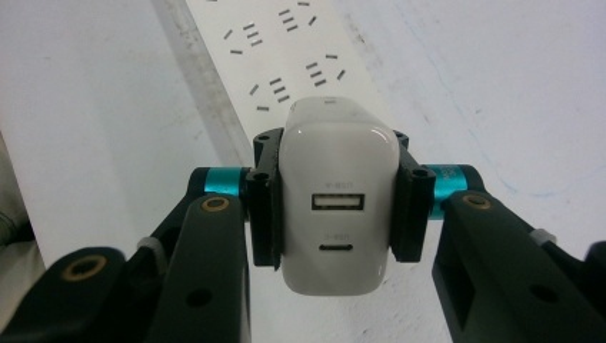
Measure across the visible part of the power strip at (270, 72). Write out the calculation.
Actual span ~ 8.5 cm
Edges: (227, 92), (346, 38)
Apparent span = sqrt((346 - 227)**2 + (92 - 38)**2) = 131 px
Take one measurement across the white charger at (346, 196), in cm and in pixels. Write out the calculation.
Actual span ~ 3.2 cm
Edges: (283, 196), (392, 196)
Apparent span = 392 - 283 = 109 px
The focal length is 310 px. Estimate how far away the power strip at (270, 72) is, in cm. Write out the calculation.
Distance from the camera = focal length * actual span / apparent span = 310 * 8.5 / 131 = 20.1 cm
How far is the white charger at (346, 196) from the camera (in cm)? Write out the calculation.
Distance from the camera = focal length * actual span / apparent span = 310 * 3.2 / 109 = 9.1 cm
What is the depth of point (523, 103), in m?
0.227
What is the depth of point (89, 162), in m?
0.213
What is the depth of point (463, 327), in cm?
6.6
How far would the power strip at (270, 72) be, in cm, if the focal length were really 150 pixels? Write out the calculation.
Distance from the camera = focal length * actual span / apparent span = 150 * 8.5 / 131 = 9.7 cm
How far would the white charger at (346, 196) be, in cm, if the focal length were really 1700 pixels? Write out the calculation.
Distance from the camera = focal length * actual span / apparent span = 1700 * 3.2 / 109 = 49.9 cm
